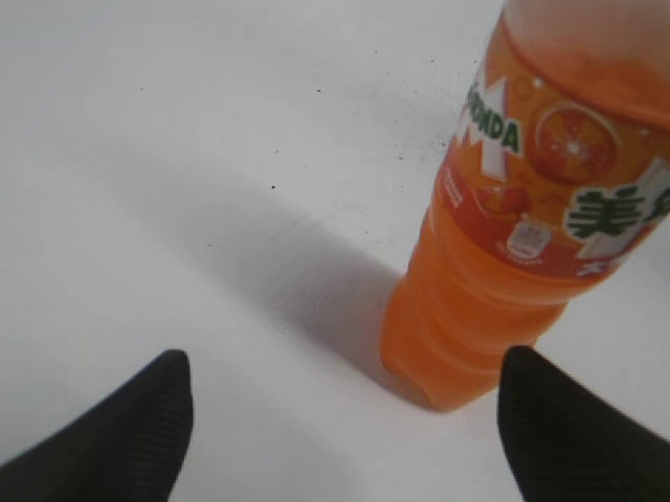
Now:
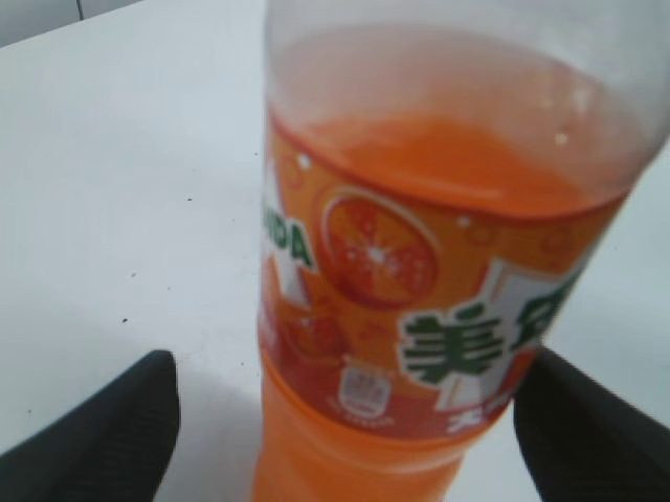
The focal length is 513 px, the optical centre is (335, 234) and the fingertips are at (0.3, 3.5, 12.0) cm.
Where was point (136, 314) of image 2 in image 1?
[281, 184]
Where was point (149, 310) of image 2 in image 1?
[290, 182]
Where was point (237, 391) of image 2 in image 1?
[361, 252]
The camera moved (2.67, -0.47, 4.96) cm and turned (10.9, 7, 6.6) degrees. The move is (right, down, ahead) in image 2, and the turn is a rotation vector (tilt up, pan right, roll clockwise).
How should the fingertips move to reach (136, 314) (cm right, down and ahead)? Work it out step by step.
Same point in image 1: (281, 184)
Lens distortion: small
Without the rotation = (281, 184) rotated by (-10.9, -7, -6.6) degrees = (217, 292)
Parallax in x = 217 - 136 = 81 px
Pixels from centre = 217 - 335 = -118 px
Depth = (focal length × move right - pixels from centre × move ahead) / parallax = (513 × 2.67 - (-118) × 4.96) / 81 = (1369.71 - (-585.28)) / 81 = 1954.99 / 81 = 24.1 cm
Right of the camera = (x - centre x) × depth / focal length = (136 - 335) × 24.1 / 513 = -9.3 cm
Down from the camera = (y - centre y) × depth / focal length = (314 - 234) × 24.1 / 513 = 3.8 cm
Offset = (right, down, depth) - fingertips = (-9.3, 3.8, 24.1) - (0.3, 3.5, 12.0) = (-9.6, 0.3, 12.1) cm
If I closed now, would that point be between the fingertips? no
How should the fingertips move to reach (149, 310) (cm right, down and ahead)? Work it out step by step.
Same point in image 1: (290, 182)
Lens distortion: small
Without the rotation = (290, 182) rotated by (-10.9, -7, -6.6) degrees = (226, 289)
Parallax in x = 226 - 149 = 77 px
Pixels from centre = 226 - 335 = -109 px
Depth = (focal length × move right - pixels from centre × move ahead) / parallax = (513 × 2.67 - (-109) × 4.96) / 77 = (1369.71 - (-540.64)) / 77 = 1910.35 / 77 = 24.8 cm
Right of the camera = (x - centre x) × depth / focal length = (149 - 335) × 24.8 / 513 = -9.0 cm
Down from the camera = (y - centre y) × depth / focal length = (310 - 234) × 24.8 / 513 = 3.7 cm
Offset = (right, down, depth) - fingertips = (-9.0, 3.7, 24.8) - (0.3, 3.5, 12.0) = (-9.3, 0.2, 12.8) cm
If I closed now, would that point be between the fingertips? no
